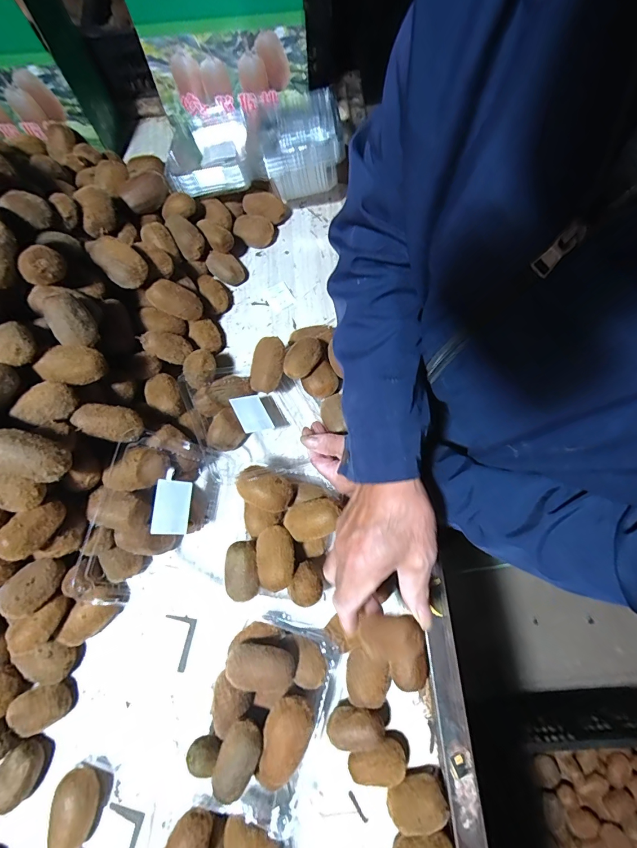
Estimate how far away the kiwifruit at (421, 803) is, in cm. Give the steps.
Endpoints: (418, 771), (418, 836)
Actual span: about 6.5 cm
Span in pixels = 836 - 771 = 65 px
Focal length: about 380 px
Distance = focal length * actual span / span in pixels = 380 * 6.5 / 65 = 38.0 cm
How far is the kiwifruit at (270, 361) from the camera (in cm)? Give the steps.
Endpoints: (271, 336), (264, 393)
Actual span: about 7.3 cm
Span in pixels = sqrt((271 - 264)^2 + (393 - 336)^2) = 57 px
Distance = focal length * actual span / span in pixels = 380 * 7.3 / 57 = 48.7 cm
